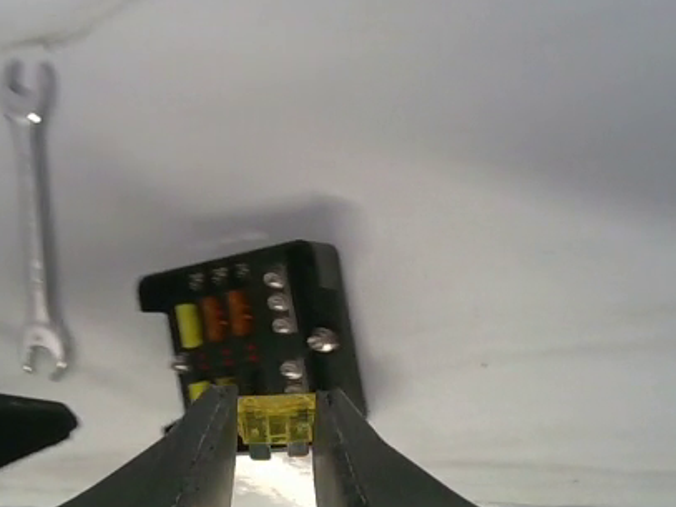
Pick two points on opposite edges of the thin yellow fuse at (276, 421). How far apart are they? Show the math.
Actual span ≈ 1.0 cm
Edge pixels: (276, 396), (276, 444)
Span in the image = 444 − 396 = 48 px
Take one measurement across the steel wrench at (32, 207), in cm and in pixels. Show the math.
Actual span ≈ 14.4 cm
Edge pixels: (27, 83), (38, 348)
Span in the image = √((38 − 27)² + (348 − 83)²) = 265 px
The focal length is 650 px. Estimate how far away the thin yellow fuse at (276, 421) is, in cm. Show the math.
Depth = focal length × actual span ÷ span in the image = 650 × 1.0 ÷ 48 = 13.5 cm
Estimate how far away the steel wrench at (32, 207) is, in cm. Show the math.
Depth = focal length × actual span ÷ span in the image = 650 × 14.4 ÷ 265 = 35.3 cm
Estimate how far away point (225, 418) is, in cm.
12.0
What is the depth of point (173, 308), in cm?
29.3
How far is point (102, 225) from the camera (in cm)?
33.6
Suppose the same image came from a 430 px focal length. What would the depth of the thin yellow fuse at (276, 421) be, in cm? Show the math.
Depth = focal length × actual span ÷ span in the image = 430 × 1.0 ÷ 48 = 9.0 cm
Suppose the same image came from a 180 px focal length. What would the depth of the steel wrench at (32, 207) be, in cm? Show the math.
Depth = focal length × actual span ÷ span in the image = 180 × 14.4 ÷ 265 = 9.8 cm
